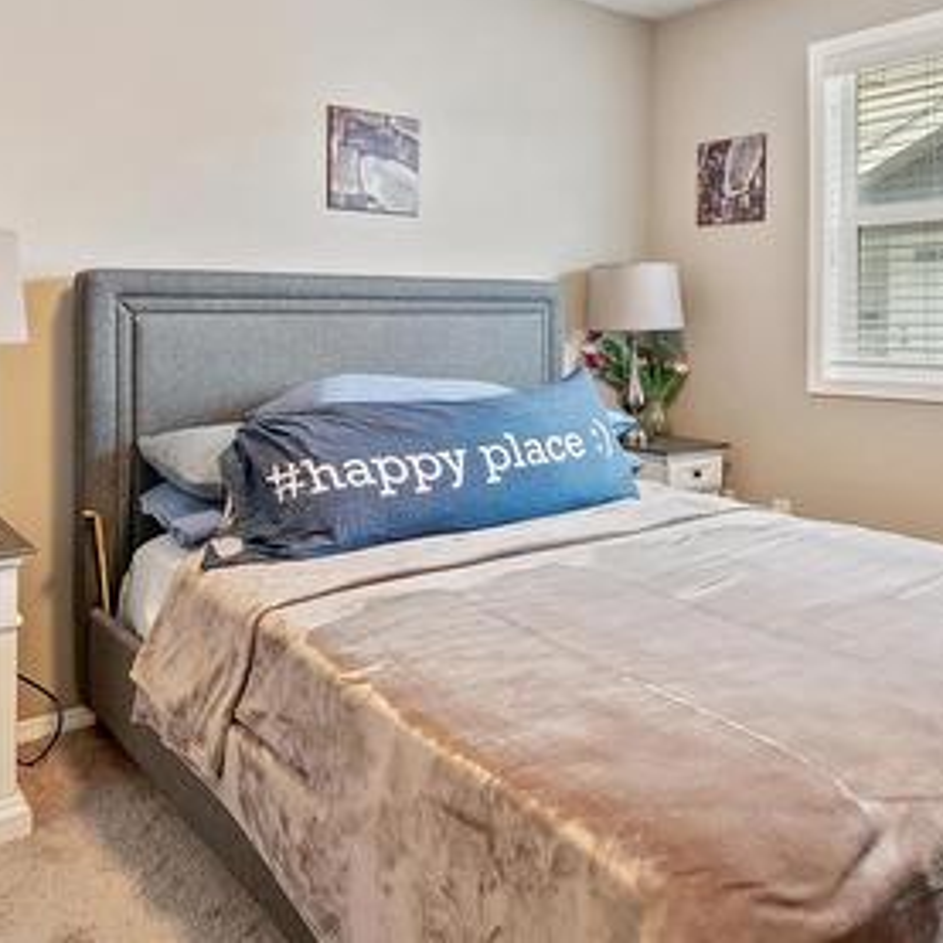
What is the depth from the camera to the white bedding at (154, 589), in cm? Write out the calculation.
Edge pixels: (175, 538), (121, 624)
Physical span across the line of sight: about 24.4 cm
Span in the image = sqrt((175 - 121)^2 + (624 - 538)^2) = 102 px
Focal length: about 940 px
Distance = focal length * physical span / span in the image = 940 * 24.4 / 102 = 224.9 cm
